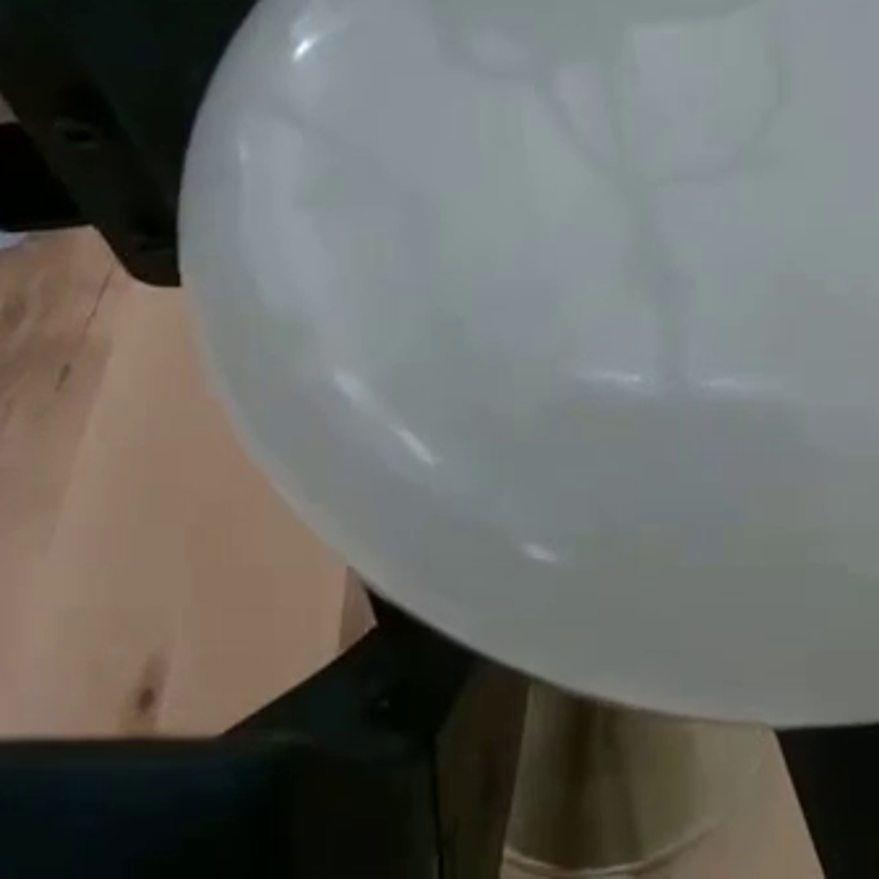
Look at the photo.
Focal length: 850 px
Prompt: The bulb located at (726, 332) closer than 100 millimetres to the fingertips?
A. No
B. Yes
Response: B

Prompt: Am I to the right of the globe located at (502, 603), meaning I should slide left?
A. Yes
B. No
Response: A

